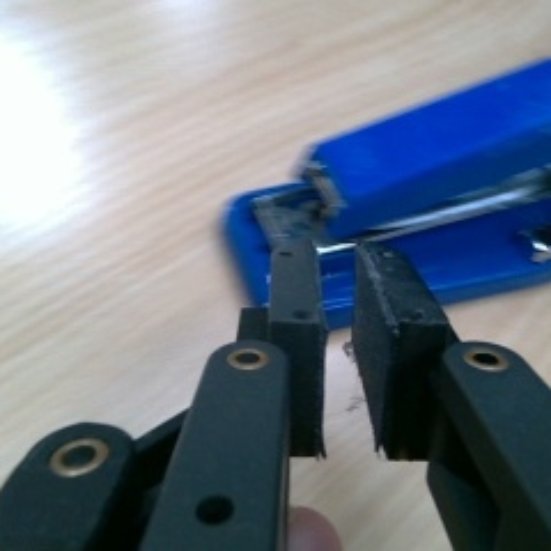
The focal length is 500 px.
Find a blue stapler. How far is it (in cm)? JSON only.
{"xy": [455, 182], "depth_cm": 12.9}
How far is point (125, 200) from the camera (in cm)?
16.1
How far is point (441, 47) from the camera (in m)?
0.255
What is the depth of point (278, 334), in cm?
6.3
